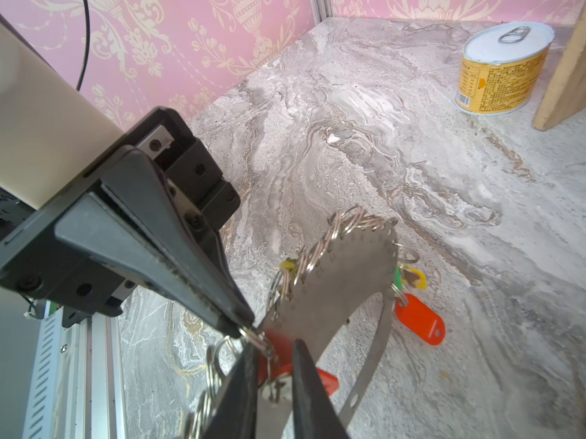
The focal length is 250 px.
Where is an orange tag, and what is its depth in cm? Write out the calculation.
Position in the image: (417, 316)
Opposite edges: (412, 331), (430, 309)
Apparent size = sqrt((430 - 412)**2 + (331 - 309)**2) = 28 px
True size ~ 2.3 cm
Depth = focal length * true size / apparent size = 250 * 2.3 / 28 = 20.5 cm
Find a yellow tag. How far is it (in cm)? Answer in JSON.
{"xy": [419, 284], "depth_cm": 22.0}
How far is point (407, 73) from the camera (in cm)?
40.3
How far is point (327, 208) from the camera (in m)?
0.308
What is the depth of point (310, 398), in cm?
6.6
